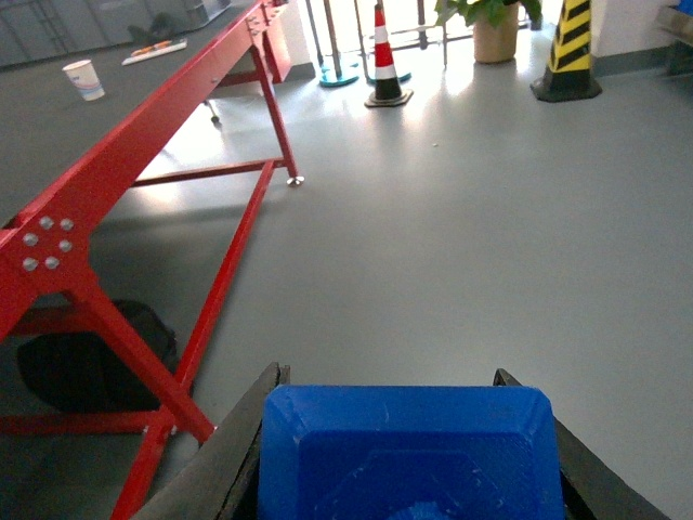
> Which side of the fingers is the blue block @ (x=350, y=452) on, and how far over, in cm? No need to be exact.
1 cm left
